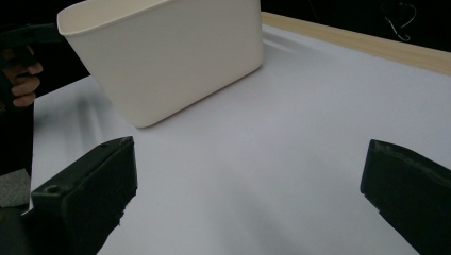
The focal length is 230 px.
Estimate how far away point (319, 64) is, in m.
0.356
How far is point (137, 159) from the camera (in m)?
0.294
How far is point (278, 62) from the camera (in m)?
0.387
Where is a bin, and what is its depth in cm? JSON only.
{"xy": [165, 58], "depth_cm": 28.1}
